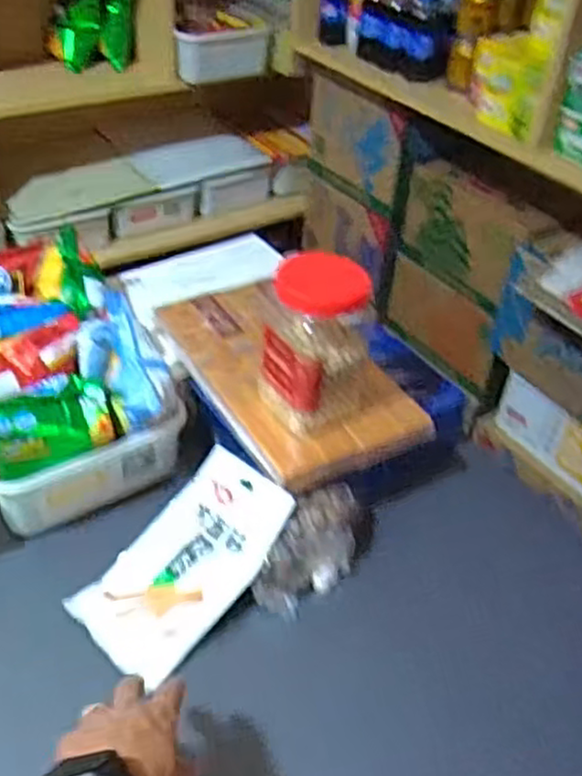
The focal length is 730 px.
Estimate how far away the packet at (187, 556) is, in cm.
73.7
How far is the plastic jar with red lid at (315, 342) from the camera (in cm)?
76.1
